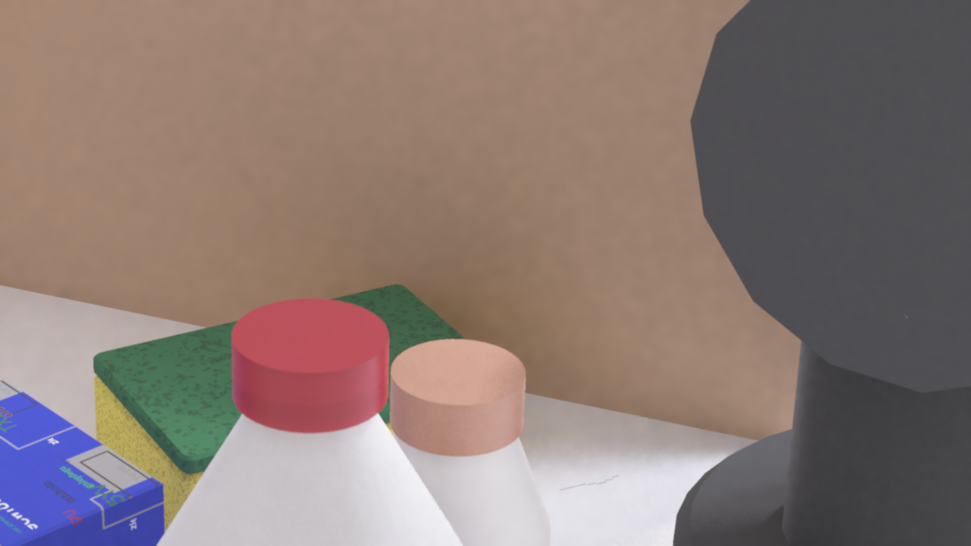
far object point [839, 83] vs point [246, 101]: Point [246, 101]
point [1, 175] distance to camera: 33.2 inches
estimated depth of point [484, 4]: 29.7 inches
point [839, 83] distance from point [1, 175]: 14.5 inches
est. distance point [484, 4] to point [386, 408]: 5.0 inches
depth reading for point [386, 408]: 28.6 inches
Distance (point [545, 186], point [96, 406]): 6.0 inches
